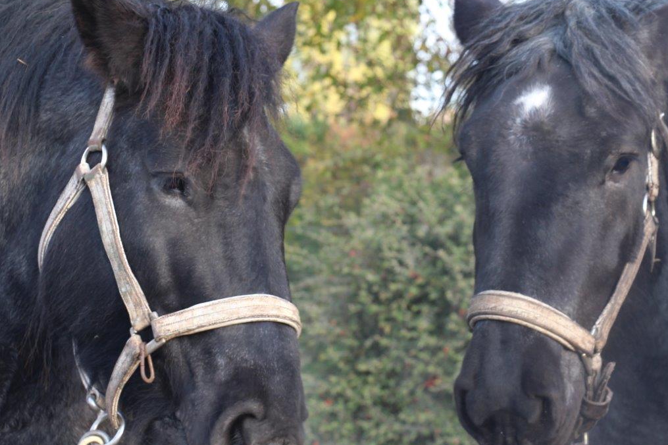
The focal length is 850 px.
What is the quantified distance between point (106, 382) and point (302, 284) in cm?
361

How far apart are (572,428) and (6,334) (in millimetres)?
1634

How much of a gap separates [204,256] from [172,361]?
29 cm

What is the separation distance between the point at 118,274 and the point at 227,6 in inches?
42.7

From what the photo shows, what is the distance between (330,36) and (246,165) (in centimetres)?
458

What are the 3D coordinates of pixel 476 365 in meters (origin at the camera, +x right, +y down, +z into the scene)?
(0.40, 0.40, 2.37)

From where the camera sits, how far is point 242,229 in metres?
2.28

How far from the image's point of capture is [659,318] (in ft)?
8.85

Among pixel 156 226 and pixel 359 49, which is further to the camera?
pixel 359 49

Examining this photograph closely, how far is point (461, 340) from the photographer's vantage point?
5261mm

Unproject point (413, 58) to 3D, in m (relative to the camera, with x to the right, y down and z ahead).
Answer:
(0.68, -1.40, 7.25)

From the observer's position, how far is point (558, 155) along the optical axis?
2.48 metres

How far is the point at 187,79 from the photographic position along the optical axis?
7.59ft

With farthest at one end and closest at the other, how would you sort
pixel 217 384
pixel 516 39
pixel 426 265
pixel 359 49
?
1. pixel 359 49
2. pixel 426 265
3. pixel 516 39
4. pixel 217 384

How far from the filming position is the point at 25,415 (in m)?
2.46

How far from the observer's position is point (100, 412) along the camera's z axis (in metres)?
2.44

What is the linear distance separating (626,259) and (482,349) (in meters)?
0.54

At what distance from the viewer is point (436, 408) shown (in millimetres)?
5218

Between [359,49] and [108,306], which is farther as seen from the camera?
[359,49]

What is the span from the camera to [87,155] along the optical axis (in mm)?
2333

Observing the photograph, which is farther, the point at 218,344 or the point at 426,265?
the point at 426,265

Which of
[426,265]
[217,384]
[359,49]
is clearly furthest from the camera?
[359,49]

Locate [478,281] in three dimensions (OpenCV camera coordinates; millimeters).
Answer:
(436, 178, 2566)
